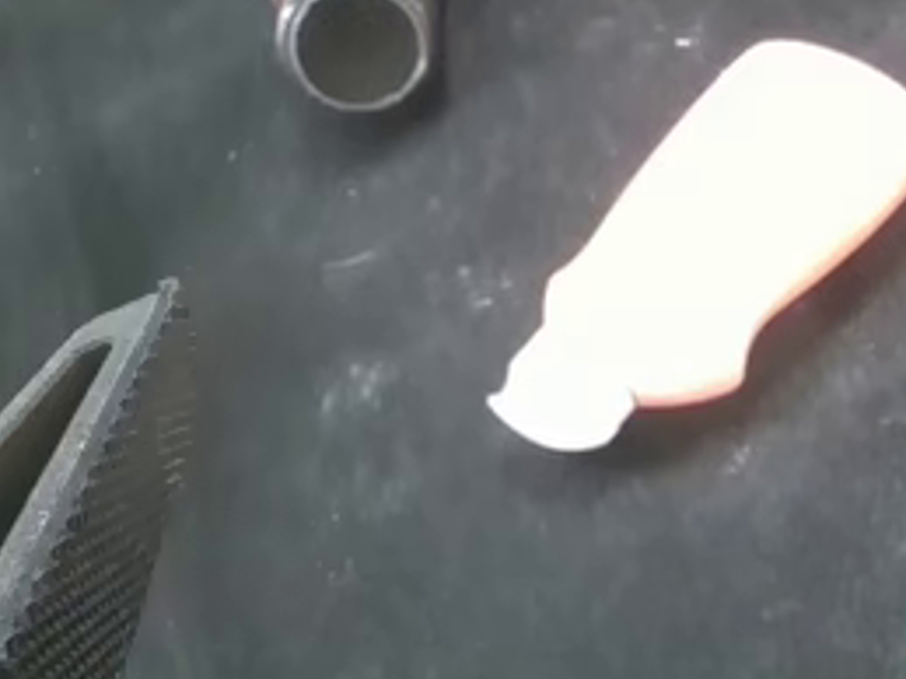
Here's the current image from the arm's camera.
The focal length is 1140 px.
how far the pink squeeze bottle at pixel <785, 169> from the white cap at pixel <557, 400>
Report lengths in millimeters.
76 millimeters

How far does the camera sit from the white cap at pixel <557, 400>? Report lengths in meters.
0.258 meters

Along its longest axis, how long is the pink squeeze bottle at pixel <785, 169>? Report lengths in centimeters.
11.9 centimeters

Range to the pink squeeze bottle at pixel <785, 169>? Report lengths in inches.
10.4 inches

